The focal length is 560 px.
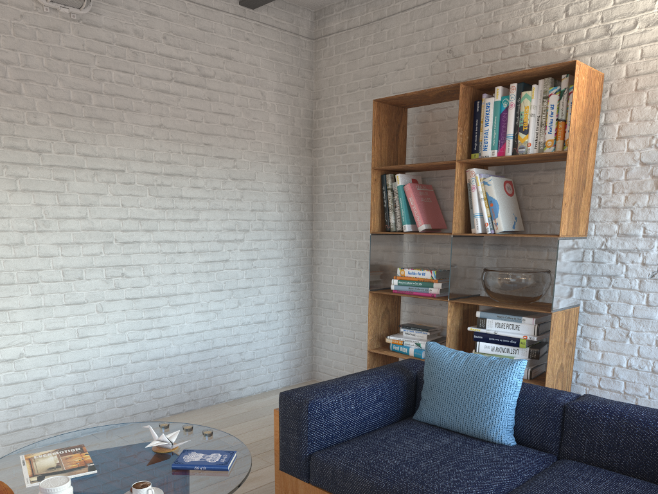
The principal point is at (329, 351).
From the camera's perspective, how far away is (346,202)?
4.52 m

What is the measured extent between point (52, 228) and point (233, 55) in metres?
1.81

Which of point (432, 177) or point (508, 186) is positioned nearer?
point (508, 186)

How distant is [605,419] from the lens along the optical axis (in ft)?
7.64

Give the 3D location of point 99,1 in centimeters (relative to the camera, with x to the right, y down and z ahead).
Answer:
(-136, -208, 333)

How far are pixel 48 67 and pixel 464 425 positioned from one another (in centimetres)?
303

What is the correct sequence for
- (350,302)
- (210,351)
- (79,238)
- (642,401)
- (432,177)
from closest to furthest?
(642,401)
(79,238)
(432,177)
(210,351)
(350,302)

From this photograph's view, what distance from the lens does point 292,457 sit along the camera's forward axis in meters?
2.56

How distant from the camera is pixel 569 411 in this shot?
2.43 metres

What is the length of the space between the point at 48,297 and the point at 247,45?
2.30 metres

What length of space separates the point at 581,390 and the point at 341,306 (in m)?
2.05

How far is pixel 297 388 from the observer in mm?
2607

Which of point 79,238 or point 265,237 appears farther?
point 265,237

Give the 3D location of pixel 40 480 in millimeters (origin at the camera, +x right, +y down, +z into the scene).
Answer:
(-1106, 492, 2145)

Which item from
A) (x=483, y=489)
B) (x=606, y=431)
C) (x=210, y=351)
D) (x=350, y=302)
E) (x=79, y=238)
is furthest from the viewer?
(x=350, y=302)

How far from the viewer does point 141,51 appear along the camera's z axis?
11.6ft

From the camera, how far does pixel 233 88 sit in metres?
4.05

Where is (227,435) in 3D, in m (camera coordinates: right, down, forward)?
(-0.48, 0.39, 2.64)

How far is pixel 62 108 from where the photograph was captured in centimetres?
328

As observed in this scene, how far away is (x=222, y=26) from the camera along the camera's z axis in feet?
12.8

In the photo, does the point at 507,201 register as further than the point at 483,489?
Yes

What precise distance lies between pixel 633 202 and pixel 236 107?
108 inches

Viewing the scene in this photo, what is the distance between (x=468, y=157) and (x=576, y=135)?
2.15 feet
